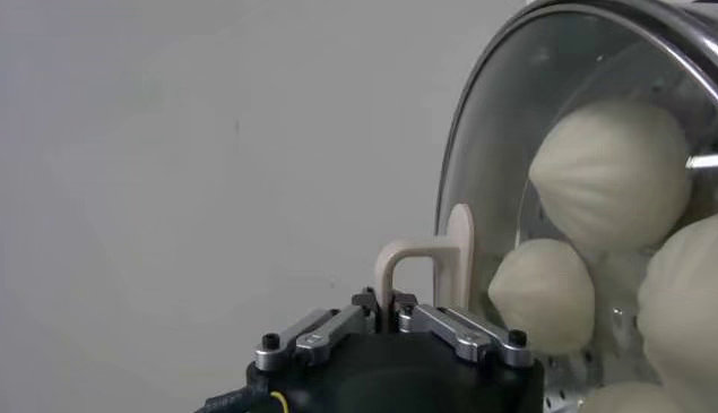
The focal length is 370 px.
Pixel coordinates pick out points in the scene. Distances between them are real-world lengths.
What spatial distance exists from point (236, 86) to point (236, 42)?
2.39 inches

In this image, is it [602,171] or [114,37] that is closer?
[602,171]

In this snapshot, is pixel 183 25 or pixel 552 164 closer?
pixel 552 164

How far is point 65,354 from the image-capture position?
0.542 meters

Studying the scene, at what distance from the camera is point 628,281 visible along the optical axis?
0.199 metres

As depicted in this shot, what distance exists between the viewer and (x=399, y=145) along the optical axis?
21.18 inches

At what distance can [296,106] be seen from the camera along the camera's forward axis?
0.530 metres

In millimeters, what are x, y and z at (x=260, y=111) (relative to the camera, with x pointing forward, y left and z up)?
(528, 139, 134)

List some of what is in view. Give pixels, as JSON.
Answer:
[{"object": "clear glass cover", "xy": [501, 123]}]

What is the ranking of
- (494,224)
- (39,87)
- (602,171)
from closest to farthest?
(602,171)
(494,224)
(39,87)

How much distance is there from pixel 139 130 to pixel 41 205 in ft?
0.579

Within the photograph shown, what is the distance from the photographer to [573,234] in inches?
7.37

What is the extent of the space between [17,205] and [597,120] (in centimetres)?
69.2

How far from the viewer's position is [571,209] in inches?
7.08

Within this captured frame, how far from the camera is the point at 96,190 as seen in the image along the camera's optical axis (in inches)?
20.76

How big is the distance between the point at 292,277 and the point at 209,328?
144 mm

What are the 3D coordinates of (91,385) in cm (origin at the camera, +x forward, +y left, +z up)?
(54.5, 39.7, -26.4)

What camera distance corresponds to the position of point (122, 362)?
0.545 m
